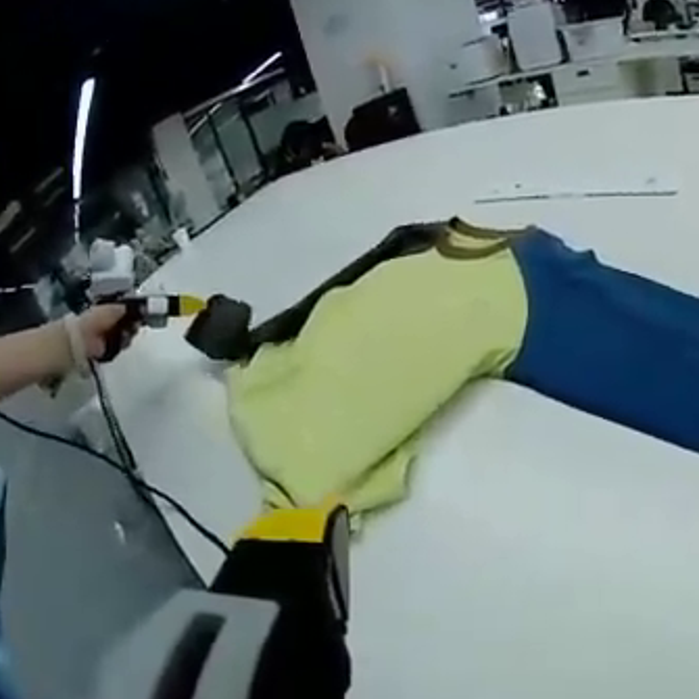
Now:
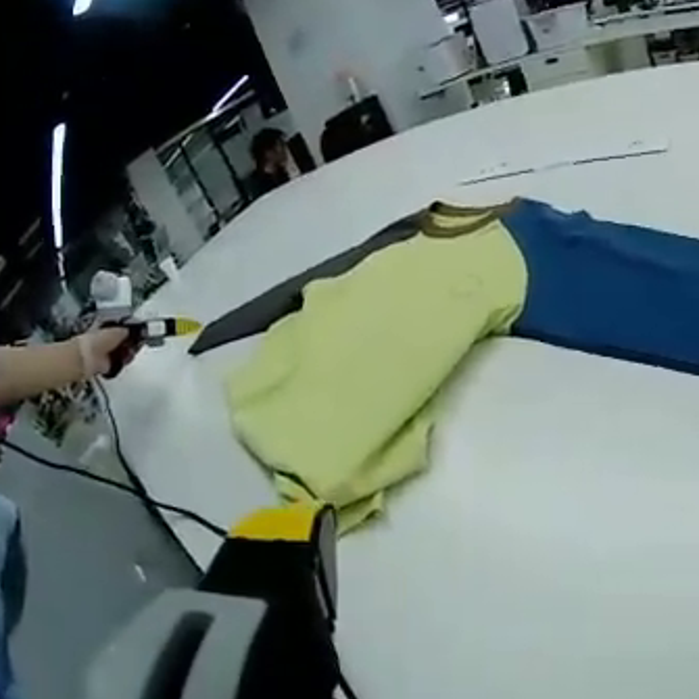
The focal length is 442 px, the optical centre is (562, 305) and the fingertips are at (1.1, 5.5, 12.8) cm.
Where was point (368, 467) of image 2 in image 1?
[351, 488]
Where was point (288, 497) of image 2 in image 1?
[273, 505]
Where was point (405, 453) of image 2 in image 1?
[385, 481]
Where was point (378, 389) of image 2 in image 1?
[370, 411]
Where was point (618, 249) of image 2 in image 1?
[618, 298]
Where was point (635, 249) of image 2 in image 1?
[634, 301]
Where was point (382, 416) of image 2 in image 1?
[371, 439]
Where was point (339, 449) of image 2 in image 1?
[326, 465]
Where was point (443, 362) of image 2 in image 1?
[434, 395]
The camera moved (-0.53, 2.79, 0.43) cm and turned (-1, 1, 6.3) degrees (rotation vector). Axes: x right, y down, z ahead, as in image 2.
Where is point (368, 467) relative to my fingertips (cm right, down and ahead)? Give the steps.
Same point in image 1: (351, 488)
Lens distortion: too large to triangulate
Estimated depth ≈ 21.9 cm
Right of the camera ≈ -11.0 cm
Down from the camera ≈ 9.1 cm
Offset = (right, down, depth) − fingertips = (-11.0, 9.1, 21.9) − (1.1, 5.5, 12.8) = (-12.1, 3.6, 9.1) cm
If I closed now, would that point be between the fingertips? no
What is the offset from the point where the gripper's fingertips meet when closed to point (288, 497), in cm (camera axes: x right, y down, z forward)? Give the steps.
Same point in image 1: (273, 505)
Lens distortion: too large to triangulate
Estimated depth ≈ 21.4 cm
Right of the camera ≈ -16.8 cm
Down from the camera ≈ 11.8 cm
Offset = (right, down, depth) − fingertips = (-16.8, 11.8, 21.4) − (1.1, 5.5, 12.8) = (-17.9, 6.3, 8.6) cm
If I closed now, would that point be between the fingertips? no
